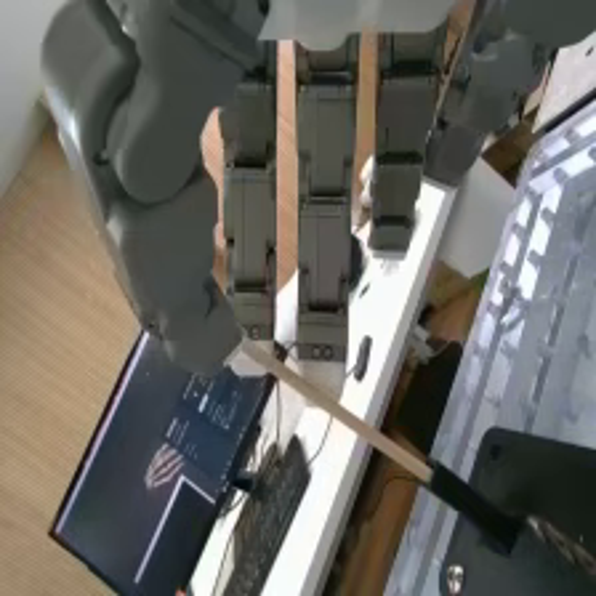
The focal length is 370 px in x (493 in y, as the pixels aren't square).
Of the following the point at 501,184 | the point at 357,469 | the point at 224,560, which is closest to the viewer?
the point at 357,469

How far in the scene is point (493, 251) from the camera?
652mm

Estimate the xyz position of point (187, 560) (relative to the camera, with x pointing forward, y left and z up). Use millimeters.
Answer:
(821, 259, -451)

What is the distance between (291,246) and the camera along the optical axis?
257.7 centimetres

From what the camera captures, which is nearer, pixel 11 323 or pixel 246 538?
pixel 246 538

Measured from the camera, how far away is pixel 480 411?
0.730ft

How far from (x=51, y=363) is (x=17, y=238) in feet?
2.20

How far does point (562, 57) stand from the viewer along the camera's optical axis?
0.998ft

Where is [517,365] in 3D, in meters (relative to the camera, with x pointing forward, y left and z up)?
(0.212, -0.126, -0.031)

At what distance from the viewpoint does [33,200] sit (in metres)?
2.44

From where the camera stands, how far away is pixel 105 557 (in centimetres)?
82.0

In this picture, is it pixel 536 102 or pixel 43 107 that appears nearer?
pixel 536 102

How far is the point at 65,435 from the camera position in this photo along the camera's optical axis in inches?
92.54

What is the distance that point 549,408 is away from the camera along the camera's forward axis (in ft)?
0.60

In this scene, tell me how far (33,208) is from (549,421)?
3.01 m

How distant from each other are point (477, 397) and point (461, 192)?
48.3cm

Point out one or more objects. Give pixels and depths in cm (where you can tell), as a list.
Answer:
- flat black plate [546, 485]: 14.9 cm
- chopstick [339, 416]

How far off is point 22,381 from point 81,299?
520mm
